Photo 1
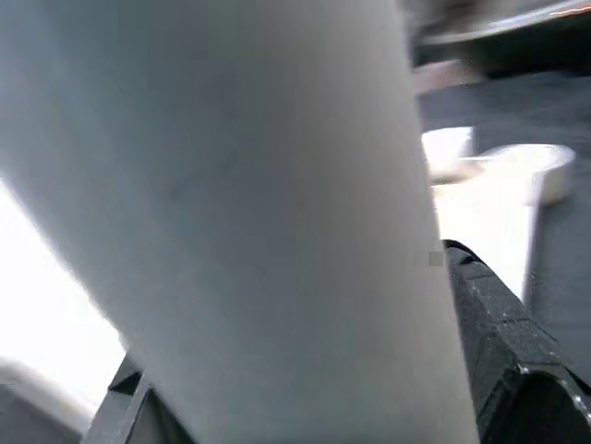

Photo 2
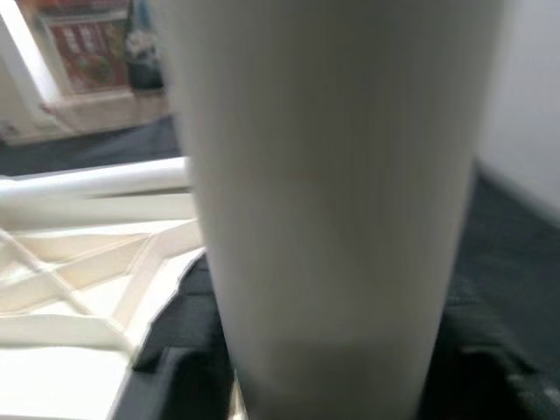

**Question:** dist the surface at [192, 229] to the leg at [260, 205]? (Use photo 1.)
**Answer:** The actual distance between the surface at [192, 229] and the leg at [260, 205] is close to 0.9cm.

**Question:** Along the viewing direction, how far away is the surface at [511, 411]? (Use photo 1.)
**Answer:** From the lens, the surface at [511, 411] is about 6.0cm away.

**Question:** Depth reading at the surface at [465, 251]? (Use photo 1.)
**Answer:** The surface at [465, 251] is at a depth of 8.3cm.

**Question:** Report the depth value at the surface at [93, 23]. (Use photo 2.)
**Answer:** The depth at the surface at [93, 23] is 85.8cm.

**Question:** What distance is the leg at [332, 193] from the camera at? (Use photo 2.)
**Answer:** Seen from the camera, the leg at [332, 193] lies at a depth of 4.6cm.

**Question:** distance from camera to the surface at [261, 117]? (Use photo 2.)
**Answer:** From the look of it, the surface at [261, 117] is 4.2cm from the camera.

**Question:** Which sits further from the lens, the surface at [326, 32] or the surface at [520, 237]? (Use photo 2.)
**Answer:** In terms of distance to the camera, between the surface at [520, 237] and the surface at [326, 32] the larger belongs to the surface at [520, 237].

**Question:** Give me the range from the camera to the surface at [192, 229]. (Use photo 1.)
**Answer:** The surface at [192, 229] has a depth from the camera of 4.7cm.

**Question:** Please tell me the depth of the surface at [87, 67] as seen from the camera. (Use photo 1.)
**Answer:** In camera coordinates, the surface at [87, 67] has a depth of 4.0cm.

